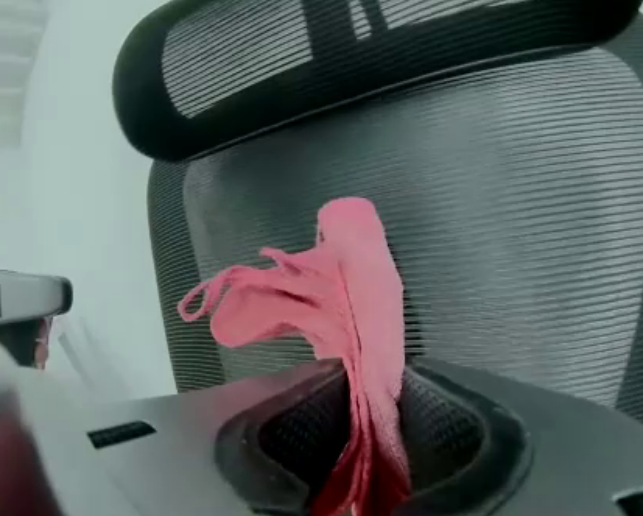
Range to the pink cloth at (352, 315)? Maybe 10.0 centimeters.
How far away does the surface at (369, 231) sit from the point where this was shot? I'd estimate 10.3 centimeters.
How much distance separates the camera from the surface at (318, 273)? Its depth is about 11.6 centimeters.
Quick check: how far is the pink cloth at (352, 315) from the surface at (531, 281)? The distance is about 9.7 centimeters.
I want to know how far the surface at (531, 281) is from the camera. Maybe 9.2 centimeters.
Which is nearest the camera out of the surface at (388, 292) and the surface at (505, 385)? The surface at (505, 385) is closer.
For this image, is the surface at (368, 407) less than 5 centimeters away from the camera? no
